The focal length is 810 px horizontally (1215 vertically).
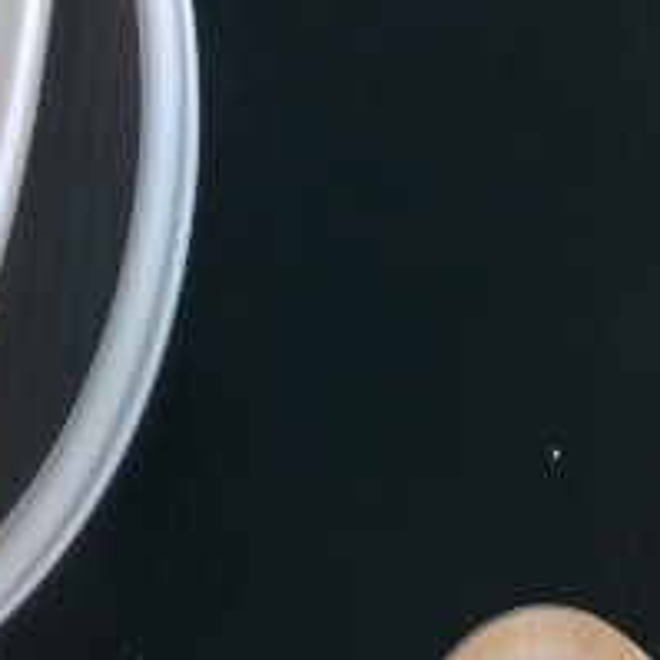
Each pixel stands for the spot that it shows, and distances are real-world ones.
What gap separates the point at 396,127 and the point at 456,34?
0.111 feet

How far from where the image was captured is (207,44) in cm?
32.3

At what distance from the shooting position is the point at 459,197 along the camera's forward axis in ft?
1.050

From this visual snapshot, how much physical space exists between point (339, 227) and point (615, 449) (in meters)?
0.121

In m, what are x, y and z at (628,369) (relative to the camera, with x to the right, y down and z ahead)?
(0.116, 0.010, 0.317)

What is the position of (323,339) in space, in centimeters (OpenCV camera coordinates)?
(-0.3, 0.3, 31.8)

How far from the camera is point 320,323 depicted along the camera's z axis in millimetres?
318

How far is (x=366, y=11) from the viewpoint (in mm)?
324

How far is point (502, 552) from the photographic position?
314 millimetres

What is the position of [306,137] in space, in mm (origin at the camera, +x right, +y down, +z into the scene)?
(-9, -51, 321)

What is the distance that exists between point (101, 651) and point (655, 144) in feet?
0.824

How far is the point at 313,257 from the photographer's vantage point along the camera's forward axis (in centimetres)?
32.0

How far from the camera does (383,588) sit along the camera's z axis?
314 millimetres

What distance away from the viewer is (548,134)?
0.321 m

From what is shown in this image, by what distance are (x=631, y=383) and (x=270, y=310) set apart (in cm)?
14.2

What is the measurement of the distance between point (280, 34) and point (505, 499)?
15.0 centimetres

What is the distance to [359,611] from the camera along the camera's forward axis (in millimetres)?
314

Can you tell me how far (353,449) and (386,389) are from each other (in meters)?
0.020
